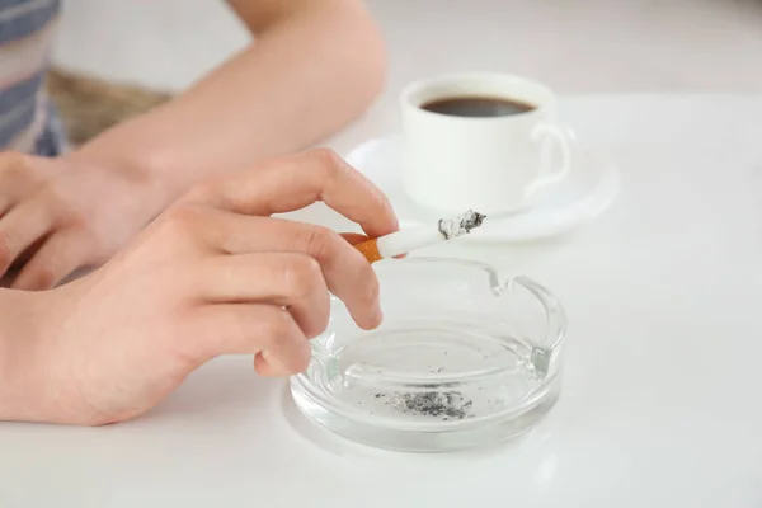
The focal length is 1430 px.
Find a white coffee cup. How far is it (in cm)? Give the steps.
Position in the image: (481, 145)
Edges: (404, 146), (570, 144)
Apparent size = sqrt((570 - 404)^2 + (146 - 144)^2) = 166 px
True size ≈ 8.4 cm
Depth = focal length * true size / apparent size = 1430 * 8.4 / 166 = 72.4 cm
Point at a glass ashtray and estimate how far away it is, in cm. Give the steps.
Position in the image: (438, 358)
Edges: (294, 394), (563, 330)
Apparent size = sqrt((563 - 294)^2 + (394 - 330)^2) = 277 px
True size ≈ 11.4 cm
Depth = focal length * true size / apparent size = 1430 * 11.4 / 277 = 58.9 cm
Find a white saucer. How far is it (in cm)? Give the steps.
Position in the image: (516, 226)
Edges: (346, 158), (607, 206)
Apparent size = sqrt((607 - 346)^2 + (206 - 158)^2) = 265 px
True size ≈ 13.7 cm
Depth = focal length * true size / apparent size = 1430 * 13.7 / 265 = 73.9 cm
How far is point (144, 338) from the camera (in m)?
0.55
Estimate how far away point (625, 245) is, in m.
0.71
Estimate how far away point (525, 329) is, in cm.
60.8
